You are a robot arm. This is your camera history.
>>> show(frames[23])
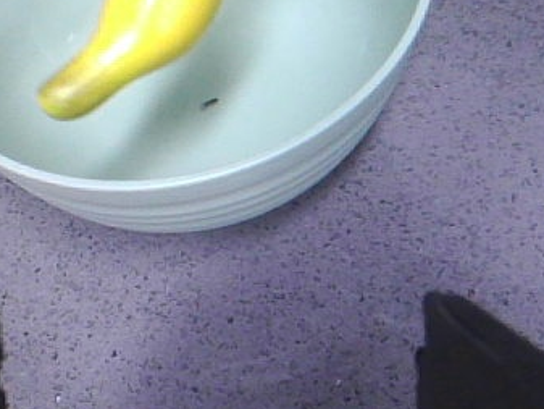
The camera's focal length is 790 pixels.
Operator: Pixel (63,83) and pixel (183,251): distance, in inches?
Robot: ~4.4 inches.
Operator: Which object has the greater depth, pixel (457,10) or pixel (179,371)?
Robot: Pixel (457,10).
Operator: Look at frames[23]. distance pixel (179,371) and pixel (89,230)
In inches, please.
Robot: ~3.0 inches.
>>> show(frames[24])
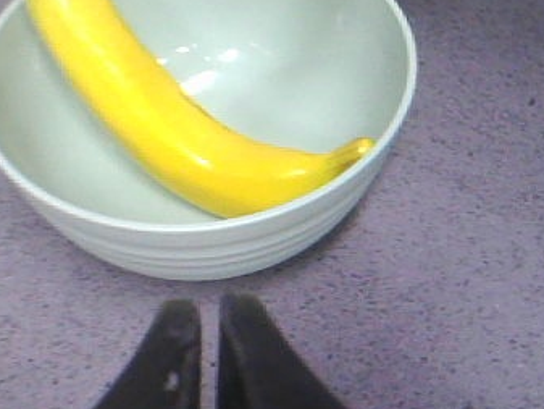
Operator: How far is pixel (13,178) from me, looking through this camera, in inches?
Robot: ~11.6 inches.
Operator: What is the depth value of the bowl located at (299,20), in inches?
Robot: ~16.3 inches.
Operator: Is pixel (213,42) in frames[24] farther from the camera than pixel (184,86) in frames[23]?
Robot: Yes.
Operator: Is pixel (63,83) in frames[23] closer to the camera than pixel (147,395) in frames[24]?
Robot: No.
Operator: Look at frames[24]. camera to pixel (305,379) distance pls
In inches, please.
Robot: ~3.5 inches.
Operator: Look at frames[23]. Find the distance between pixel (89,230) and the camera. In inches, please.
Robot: ~13.4 inches.
